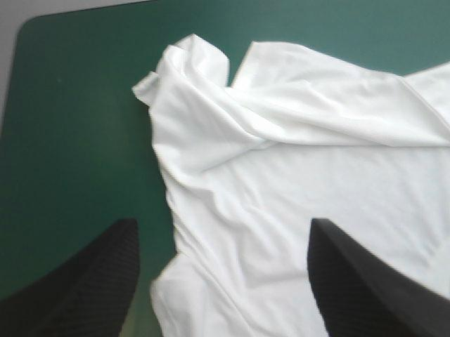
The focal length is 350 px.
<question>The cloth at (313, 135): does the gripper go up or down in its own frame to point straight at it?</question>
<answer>down</answer>
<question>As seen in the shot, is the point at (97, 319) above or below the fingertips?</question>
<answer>below</answer>
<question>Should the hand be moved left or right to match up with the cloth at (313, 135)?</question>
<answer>right</answer>
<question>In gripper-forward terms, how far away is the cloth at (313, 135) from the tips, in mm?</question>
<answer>approximately 299 mm</answer>
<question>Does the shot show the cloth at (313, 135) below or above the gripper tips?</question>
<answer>above</answer>
